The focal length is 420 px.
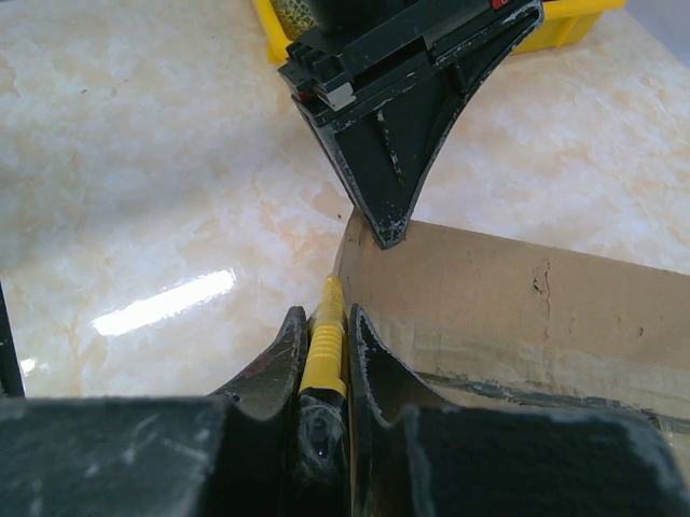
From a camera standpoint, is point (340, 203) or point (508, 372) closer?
point (508, 372)

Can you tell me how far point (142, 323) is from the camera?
0.956ft

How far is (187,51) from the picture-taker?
403mm

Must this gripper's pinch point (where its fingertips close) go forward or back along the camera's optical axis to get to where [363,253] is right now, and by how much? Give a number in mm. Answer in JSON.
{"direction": "forward", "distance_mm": 73}

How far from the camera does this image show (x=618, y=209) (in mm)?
382

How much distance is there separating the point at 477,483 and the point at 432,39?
160 millimetres

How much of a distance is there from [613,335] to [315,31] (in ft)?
0.680

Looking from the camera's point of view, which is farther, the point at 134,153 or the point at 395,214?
the point at 134,153

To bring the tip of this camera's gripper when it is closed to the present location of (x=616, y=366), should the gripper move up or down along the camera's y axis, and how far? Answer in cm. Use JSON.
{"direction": "down", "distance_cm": 3.3}

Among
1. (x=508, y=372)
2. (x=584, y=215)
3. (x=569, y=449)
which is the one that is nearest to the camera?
(x=569, y=449)

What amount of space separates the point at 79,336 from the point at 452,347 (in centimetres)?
24.4

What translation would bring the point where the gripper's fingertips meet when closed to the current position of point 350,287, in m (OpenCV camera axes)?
(0.007, -0.008, 0.065)

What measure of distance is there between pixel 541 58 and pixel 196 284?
43.0cm

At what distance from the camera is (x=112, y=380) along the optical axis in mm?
274

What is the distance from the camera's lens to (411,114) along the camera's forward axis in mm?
181

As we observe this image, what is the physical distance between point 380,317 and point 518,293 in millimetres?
74

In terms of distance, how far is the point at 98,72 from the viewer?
0.379 m

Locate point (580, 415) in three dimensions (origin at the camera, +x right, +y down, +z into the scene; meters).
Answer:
(0.019, 0.013, 0.034)

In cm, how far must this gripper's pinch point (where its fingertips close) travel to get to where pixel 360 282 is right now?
6.8

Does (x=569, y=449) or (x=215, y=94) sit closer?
(x=569, y=449)

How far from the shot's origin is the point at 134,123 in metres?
0.361

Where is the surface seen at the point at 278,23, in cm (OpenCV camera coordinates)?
(-5.4, -19.5, 34.3)

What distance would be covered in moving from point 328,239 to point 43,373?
21.3 centimetres

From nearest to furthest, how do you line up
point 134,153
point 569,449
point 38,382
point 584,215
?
point 569,449 < point 38,382 < point 134,153 < point 584,215

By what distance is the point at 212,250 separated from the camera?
1.050 ft

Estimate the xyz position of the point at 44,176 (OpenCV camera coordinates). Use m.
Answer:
(-0.237, -0.068, 0.330)

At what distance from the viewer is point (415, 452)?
0.105 ft
